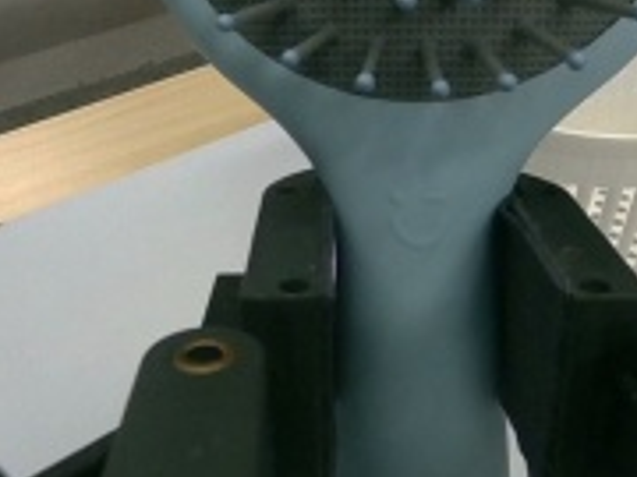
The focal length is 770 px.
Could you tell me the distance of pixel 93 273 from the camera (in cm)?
31.5

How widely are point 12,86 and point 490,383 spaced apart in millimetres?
1734

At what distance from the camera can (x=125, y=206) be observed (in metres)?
0.344

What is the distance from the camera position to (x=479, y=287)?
0.309 ft

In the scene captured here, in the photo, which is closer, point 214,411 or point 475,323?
point 214,411

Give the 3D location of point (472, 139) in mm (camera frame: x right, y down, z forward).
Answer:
(18, -11, 87)

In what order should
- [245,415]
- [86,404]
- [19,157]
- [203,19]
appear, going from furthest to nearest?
[19,157] → [86,404] → [203,19] → [245,415]

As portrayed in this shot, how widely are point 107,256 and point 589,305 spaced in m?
0.273

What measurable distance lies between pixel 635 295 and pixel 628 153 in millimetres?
139

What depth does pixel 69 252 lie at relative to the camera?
0.325 meters

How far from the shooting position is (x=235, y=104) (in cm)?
43.1

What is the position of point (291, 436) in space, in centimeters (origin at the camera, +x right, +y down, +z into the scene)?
(-0.3, 2.0, 8.2)

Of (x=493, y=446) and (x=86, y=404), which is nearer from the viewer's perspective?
(x=493, y=446)

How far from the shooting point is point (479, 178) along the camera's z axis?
9.0cm

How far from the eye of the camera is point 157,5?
1.890 meters

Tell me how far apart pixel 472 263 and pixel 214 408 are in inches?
1.59

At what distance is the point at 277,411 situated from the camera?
81mm

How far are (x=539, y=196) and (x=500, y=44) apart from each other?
22 millimetres

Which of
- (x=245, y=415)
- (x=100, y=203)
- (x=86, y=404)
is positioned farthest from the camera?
(x=100, y=203)

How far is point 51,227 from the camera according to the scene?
336mm

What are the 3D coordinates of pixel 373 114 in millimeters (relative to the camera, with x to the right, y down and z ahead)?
(6, -14, 87)
